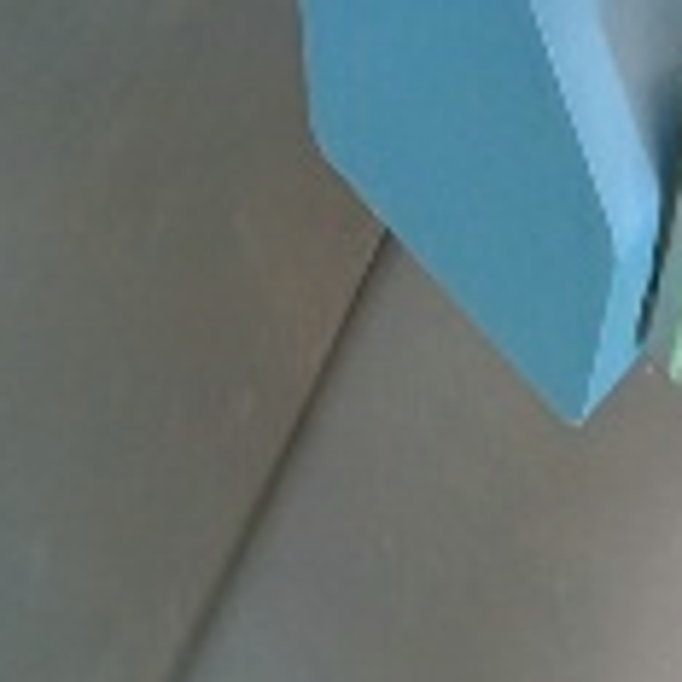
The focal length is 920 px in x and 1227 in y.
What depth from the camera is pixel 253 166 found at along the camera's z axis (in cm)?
31.9

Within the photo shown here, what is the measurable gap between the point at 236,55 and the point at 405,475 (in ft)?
0.40

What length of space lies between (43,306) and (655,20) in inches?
7.73

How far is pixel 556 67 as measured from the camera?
113 millimetres

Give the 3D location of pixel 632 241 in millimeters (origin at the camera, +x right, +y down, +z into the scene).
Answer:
(38, -10, 116)

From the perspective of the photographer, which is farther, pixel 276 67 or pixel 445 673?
pixel 276 67

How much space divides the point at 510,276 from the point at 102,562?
17.4 centimetres

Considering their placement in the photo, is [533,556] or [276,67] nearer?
[533,556]

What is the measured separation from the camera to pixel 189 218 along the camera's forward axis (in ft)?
0.98

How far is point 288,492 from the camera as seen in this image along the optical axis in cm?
31.8

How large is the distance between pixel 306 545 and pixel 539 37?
8.44 inches

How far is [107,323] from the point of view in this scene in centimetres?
28.0

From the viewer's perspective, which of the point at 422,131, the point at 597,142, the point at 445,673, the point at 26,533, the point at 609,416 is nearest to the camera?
the point at 597,142

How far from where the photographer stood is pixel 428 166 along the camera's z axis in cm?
14.2

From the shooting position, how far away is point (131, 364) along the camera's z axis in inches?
11.17

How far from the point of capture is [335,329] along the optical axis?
33.7 cm

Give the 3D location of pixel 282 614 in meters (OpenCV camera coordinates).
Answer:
(-0.018, 0.066, 0.298)

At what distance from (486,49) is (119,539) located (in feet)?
0.63

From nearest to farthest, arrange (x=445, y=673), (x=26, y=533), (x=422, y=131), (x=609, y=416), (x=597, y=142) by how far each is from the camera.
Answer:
(x=597, y=142) → (x=422, y=131) → (x=26, y=533) → (x=445, y=673) → (x=609, y=416)

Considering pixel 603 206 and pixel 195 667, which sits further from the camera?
pixel 195 667

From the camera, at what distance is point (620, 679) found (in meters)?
0.28

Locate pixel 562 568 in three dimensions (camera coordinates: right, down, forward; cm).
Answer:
(7.4, 5.7, 30.0)
